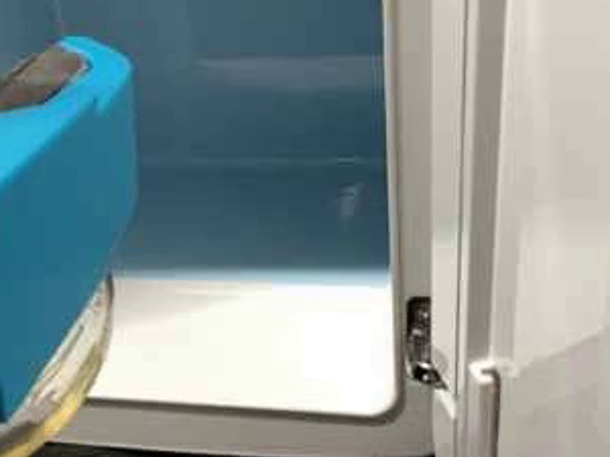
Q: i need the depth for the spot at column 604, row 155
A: 0.172 m
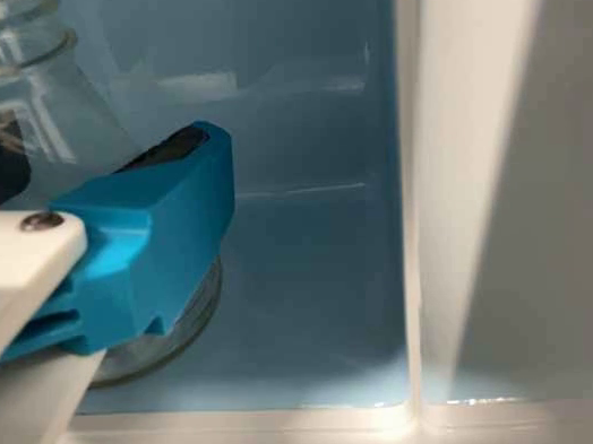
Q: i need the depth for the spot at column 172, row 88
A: 0.234 m
